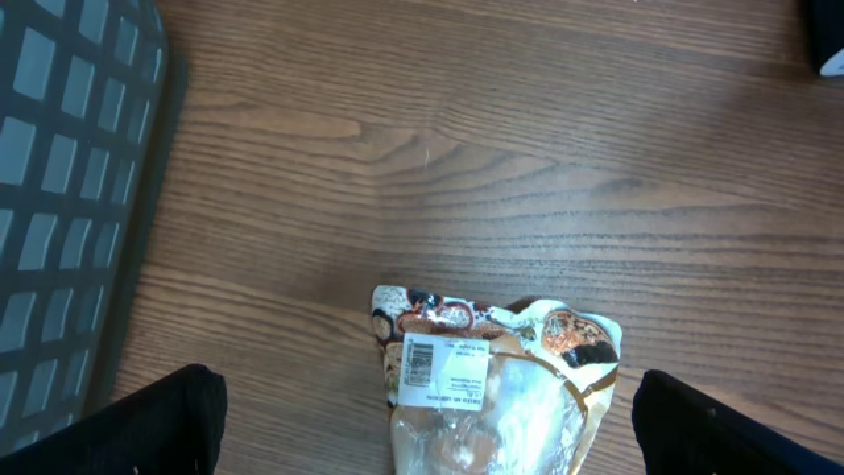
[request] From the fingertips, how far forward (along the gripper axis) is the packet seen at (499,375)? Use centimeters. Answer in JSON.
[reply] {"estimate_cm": 11.6}
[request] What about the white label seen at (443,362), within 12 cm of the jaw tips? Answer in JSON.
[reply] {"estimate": false}
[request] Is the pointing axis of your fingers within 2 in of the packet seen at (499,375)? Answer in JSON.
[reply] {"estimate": false}
